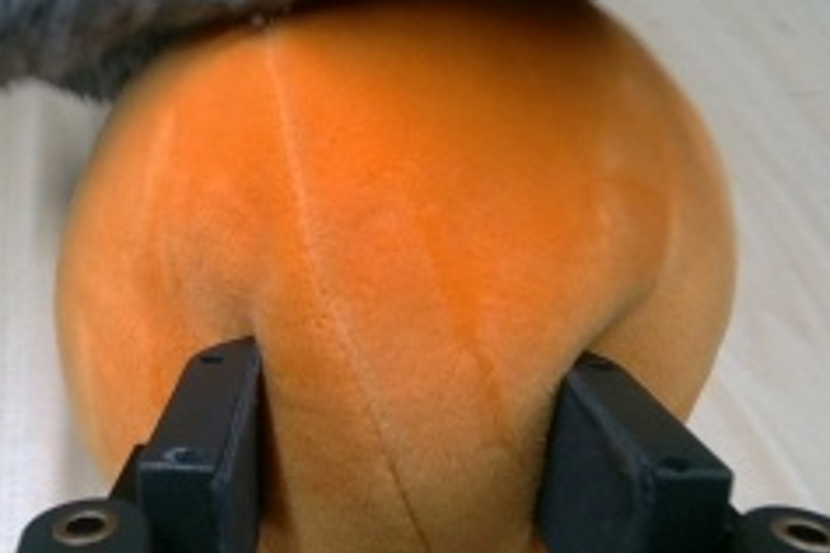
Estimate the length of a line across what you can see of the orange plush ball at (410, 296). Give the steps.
Actual span: about 6.3 cm
Edges: (173, 60), (545, 431)
Span in the image = sqrt((545 - 173)^2 + (431 - 60)^2) = 525 px
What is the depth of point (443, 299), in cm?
8.2
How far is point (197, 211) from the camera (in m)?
0.091
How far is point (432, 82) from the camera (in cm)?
8.7
